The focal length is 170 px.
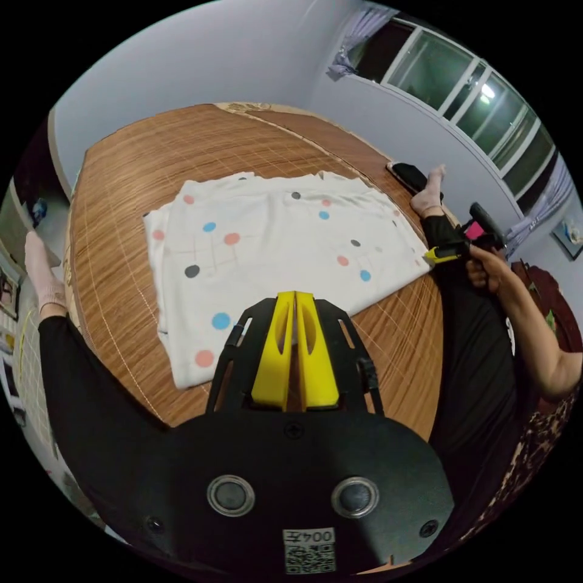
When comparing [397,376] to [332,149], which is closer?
[397,376]

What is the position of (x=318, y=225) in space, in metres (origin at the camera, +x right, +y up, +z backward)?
(0.052, 0.160, -0.362)

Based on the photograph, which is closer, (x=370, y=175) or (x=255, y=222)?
(x=255, y=222)

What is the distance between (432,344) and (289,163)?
735 millimetres

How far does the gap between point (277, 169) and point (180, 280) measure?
46.1 centimetres

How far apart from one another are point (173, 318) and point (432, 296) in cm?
67.3

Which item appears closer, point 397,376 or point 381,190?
point 397,376

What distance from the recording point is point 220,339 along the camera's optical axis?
217mm

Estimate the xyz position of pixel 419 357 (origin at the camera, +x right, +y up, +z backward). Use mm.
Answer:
(315, -153, -349)

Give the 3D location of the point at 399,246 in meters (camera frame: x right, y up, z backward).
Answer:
(0.294, 0.141, -0.421)

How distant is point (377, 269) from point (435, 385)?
0.373 meters

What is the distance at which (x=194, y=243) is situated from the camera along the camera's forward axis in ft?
0.858

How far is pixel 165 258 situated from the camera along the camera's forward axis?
0.232 m

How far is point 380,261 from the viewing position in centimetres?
36.9

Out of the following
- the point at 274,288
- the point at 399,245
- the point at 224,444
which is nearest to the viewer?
the point at 224,444

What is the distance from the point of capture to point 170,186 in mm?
323

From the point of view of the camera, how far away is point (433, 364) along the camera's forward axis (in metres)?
0.362

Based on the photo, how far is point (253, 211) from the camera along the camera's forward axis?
12.87 inches

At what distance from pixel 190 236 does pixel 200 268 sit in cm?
7.3

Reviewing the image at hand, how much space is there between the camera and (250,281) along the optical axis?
10.36 inches

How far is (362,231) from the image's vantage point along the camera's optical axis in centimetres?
39.6

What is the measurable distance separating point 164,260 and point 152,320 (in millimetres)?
99

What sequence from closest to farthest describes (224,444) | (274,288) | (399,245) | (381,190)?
(224,444) → (274,288) → (399,245) → (381,190)
